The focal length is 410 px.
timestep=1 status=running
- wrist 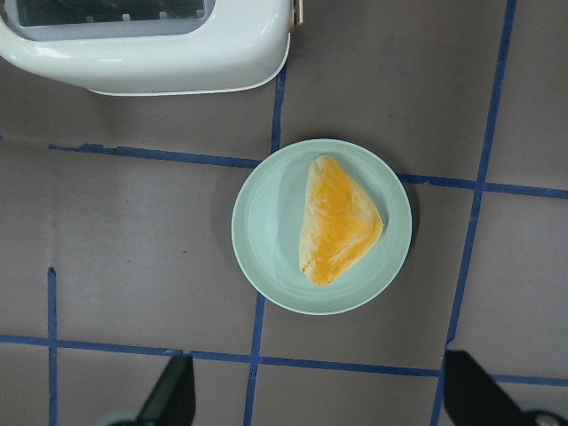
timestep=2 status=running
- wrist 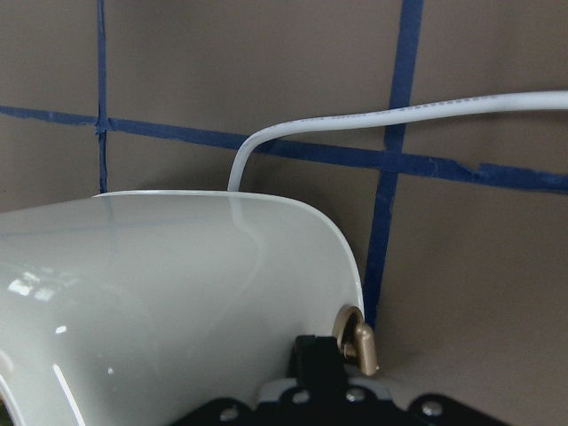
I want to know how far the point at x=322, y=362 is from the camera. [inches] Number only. 5.3
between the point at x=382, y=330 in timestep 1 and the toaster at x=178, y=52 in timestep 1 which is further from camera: point at x=382, y=330 in timestep 1
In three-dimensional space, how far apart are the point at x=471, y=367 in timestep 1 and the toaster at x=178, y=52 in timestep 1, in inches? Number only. 10.2
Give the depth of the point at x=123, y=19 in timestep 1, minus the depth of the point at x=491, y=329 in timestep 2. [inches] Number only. 3.7
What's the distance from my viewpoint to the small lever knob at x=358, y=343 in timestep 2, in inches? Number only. 7.6
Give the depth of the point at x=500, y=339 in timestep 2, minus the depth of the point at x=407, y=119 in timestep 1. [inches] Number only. -10.1
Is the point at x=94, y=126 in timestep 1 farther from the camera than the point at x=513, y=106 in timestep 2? yes
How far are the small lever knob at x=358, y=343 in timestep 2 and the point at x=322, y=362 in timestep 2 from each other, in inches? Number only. 2.5
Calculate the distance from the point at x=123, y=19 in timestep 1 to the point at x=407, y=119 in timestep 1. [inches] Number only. 11.8
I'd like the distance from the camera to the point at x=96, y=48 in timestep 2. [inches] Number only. 12.7
